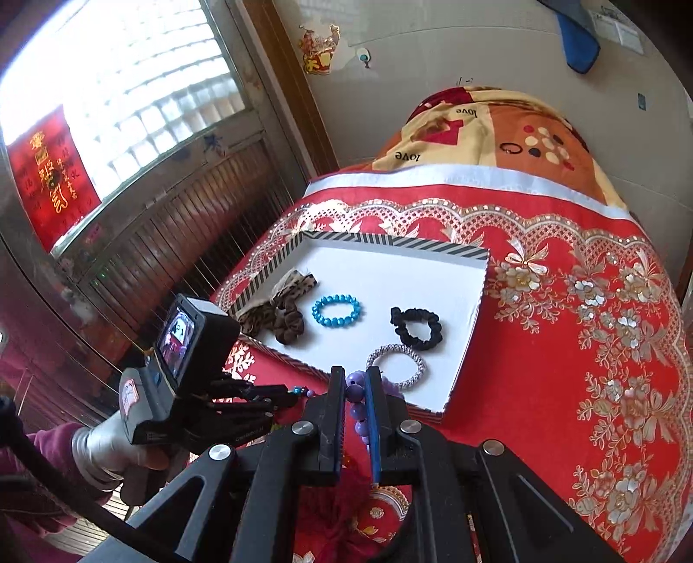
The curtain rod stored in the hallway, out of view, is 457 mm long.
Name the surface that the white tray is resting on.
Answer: A bed with a red floral cover
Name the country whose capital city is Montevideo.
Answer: Montevideo is the capital of Uruguay.
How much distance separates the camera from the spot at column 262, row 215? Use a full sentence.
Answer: The distance from the camera to the spot at column 262, row 215 comes out to 28 inches.
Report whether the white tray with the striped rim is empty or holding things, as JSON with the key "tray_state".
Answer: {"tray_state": "holding things"}
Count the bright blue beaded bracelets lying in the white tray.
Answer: There is one bright blue beaded bracelet in the tray.
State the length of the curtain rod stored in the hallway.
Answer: 457 mm
